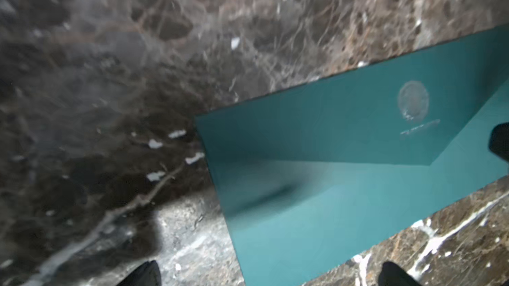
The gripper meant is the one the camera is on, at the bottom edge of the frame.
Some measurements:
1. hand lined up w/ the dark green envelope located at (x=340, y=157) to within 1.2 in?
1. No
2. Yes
1
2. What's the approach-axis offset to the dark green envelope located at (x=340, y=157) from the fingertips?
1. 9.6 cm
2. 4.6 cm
2
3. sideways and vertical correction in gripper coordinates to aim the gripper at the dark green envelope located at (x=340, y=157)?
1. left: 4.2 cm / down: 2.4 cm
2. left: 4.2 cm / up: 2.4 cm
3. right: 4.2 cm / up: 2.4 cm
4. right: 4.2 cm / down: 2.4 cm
3
